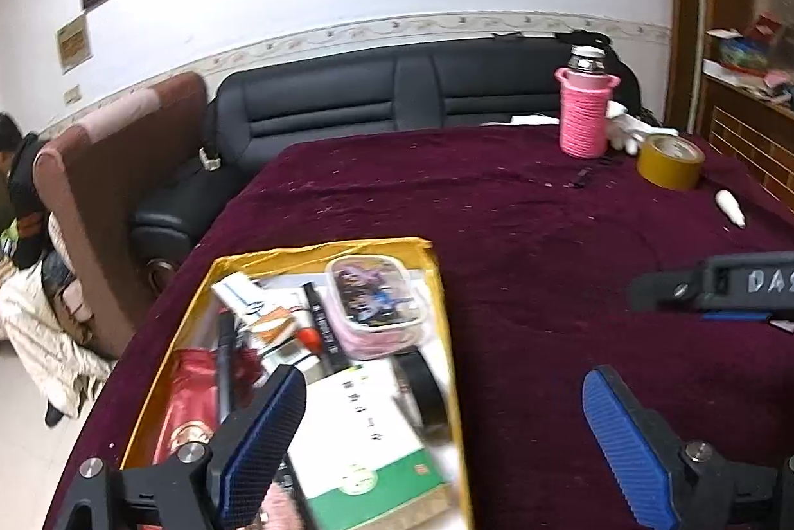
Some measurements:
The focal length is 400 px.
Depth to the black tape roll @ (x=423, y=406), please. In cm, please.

21.3 cm

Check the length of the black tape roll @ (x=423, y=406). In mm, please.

51 mm

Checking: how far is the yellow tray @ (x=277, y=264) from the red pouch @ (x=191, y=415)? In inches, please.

7.2 in

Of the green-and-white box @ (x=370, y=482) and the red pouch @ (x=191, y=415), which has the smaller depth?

The green-and-white box

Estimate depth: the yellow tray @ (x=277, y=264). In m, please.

0.366 m

